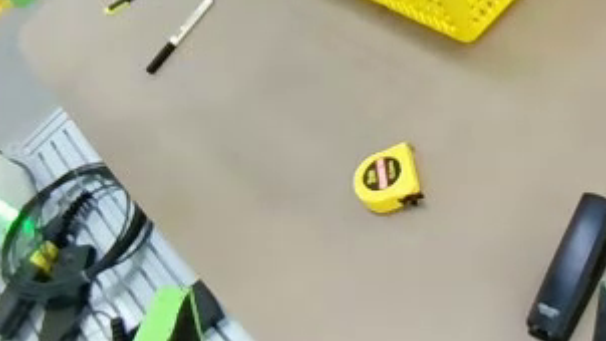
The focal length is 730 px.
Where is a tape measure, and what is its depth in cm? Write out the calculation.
Location: (384, 185)
Edge pixels: (356, 191), (415, 171)
Apparent size = √((415 - 356)² + (191 - 171)²) = 62 px
Real size ≈ 5.8 cm
Distance = focal length × real size / apparent size = 730 × 5.8 / 62 = 68.3 cm
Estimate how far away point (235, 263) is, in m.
0.682
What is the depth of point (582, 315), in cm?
53.8
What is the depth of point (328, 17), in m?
0.873
